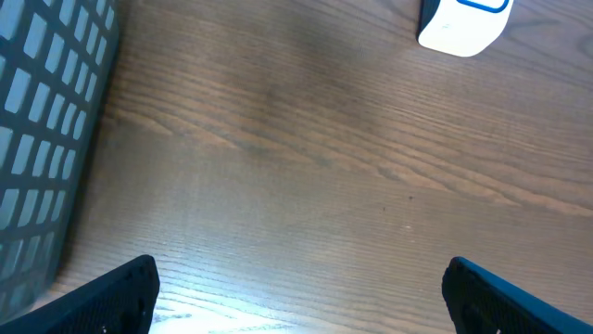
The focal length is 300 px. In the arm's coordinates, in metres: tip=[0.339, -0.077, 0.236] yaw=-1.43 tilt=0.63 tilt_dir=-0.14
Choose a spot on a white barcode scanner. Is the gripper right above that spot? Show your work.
White barcode scanner: pixel (461, 23)
Going straight down, the gripper lands at: (253, 229)
Gap right in the picture ≈ 0.236 m
Gap up in the picture ≈ 0.244 m
Picture right, in the arm's axes = (cos(yaw), sin(yaw)) = (cos(-1.43), sin(-1.43)) = (0.140, -0.990)
Picture up, in the arm's axes = (-sin(yaw), cos(yaw)) = (0.990, 0.140)
Move = gap right × picture right + gap up × picture up = 0.236 × (0.140, -0.990) + 0.244 × (0.990, 0.140) = (0.275, -0.199) m
Target = tip + move = (0.339, -0.077) + (0.275, -0.199) = (0.614, -0.276) m
Distance to move = √(0.275² + (-0.199)²) = 0.339 m
Lined up (within 0.02 m)? 0.339 ≥ 0.02, so no
